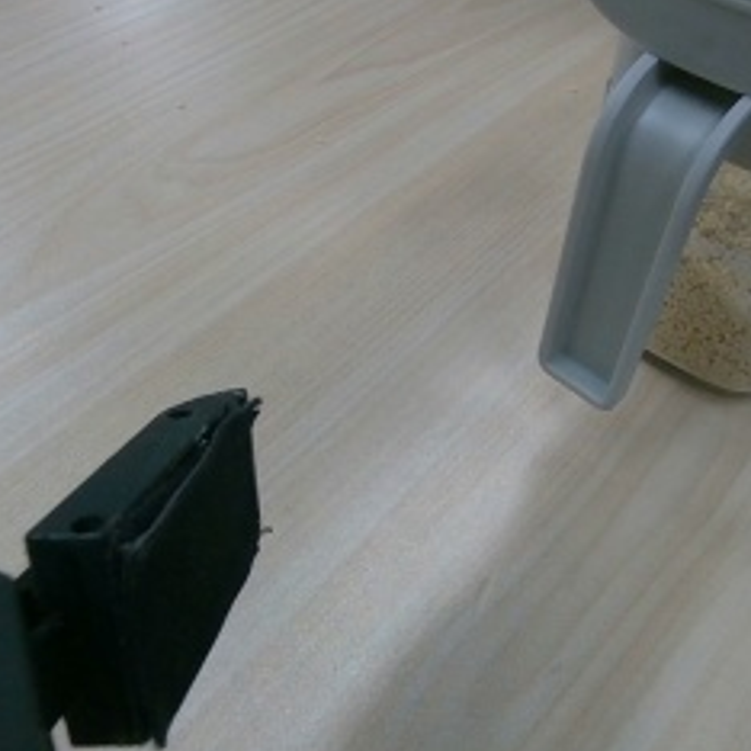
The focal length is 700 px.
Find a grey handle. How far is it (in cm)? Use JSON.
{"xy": [672, 120], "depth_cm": 12.0}
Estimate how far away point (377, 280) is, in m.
0.216
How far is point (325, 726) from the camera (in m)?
0.139
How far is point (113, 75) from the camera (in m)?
0.284
